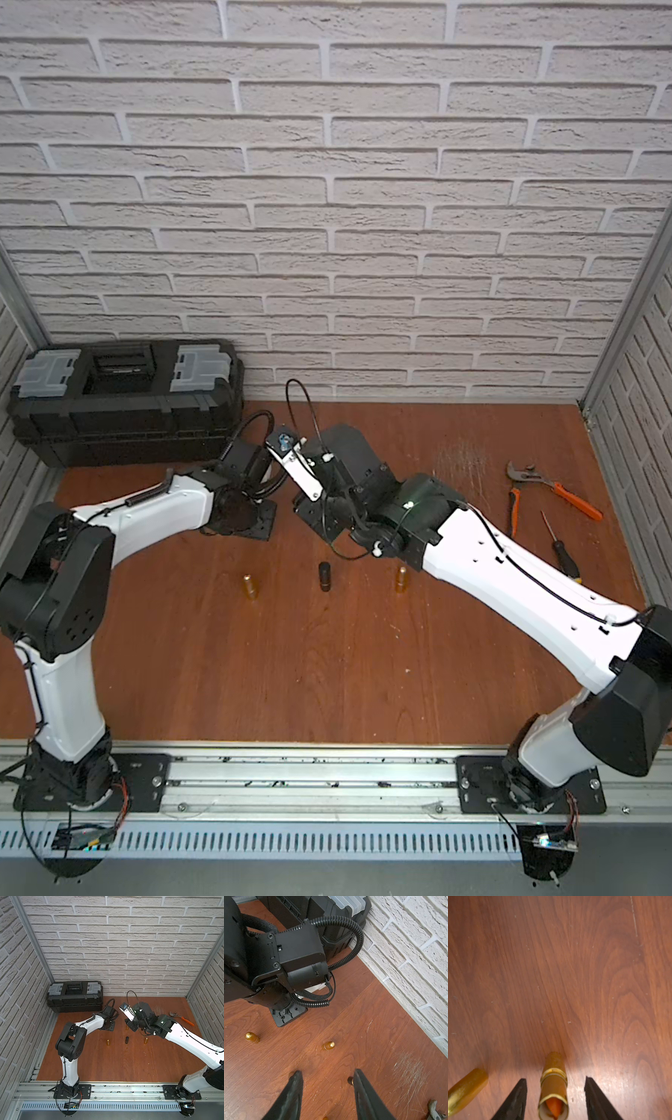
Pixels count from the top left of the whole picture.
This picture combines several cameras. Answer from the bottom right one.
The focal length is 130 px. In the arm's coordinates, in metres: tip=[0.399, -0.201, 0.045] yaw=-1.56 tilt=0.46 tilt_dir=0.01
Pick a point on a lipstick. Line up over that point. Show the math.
Lipstick: pixel (553, 1089)
Spot straight below the gripper: (557, 1082)
Gap right in the image ≈ -0.002 m
Gap up in the image ≈ 0.008 m (as if seen from straight overhead; perspective puts the point's pixel below the landing spot)
Image right, in the arm's axes = (cos(yaw), sin(yaw)) = (cos(-1.56), sin(-1.56)) = (0.011, -1.000)
Image up, in the arm's axes = (-sin(yaw), cos(yaw)) = (1.000, 0.011)
Move = gap right × image right + gap up × image up = -0.002 × (0.011, -1.000) + 0.008 × (1.000, 0.011) = (0.008, 0.002) m
Goal = tip + move = (0.399, -0.201) + (0.008, 0.002) = (0.407, -0.199) m
Length of the move = √(0.008² + 0.002²) = 0.008 m
Lined up before moving (within 0.02 m)? 0.008 < 0.02, so yes
